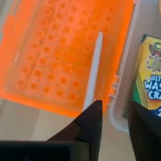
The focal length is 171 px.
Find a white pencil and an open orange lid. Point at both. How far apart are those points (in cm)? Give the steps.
White pencil: at (93, 69), depth ≈ 22.5 cm
Open orange lid: at (30, 51), depth ≈ 22.7 cm
Difference across the image ≈ 8.8 cm
Depth difference = 22.7 − 22.5 = 0.2 cm
Total distance = √(difference across the image² + depth difference²) = √(8.8² + 0.2²) = 8.8 cm
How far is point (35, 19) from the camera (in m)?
0.233
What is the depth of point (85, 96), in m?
0.214
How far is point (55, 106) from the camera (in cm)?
20.8
